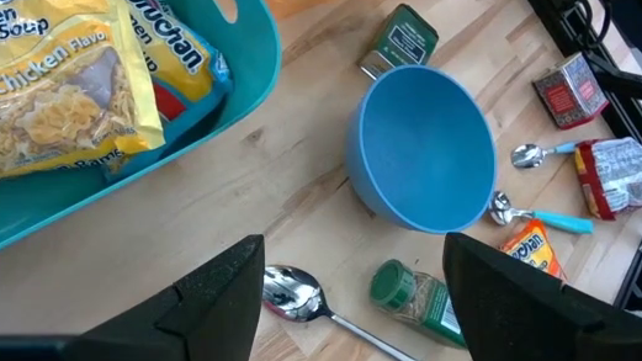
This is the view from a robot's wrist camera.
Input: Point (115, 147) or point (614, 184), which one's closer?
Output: point (115, 147)
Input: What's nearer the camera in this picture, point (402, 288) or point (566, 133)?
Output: point (402, 288)
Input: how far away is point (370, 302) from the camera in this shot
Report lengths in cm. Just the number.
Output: 36.4
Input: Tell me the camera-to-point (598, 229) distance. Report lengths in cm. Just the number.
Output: 54.0
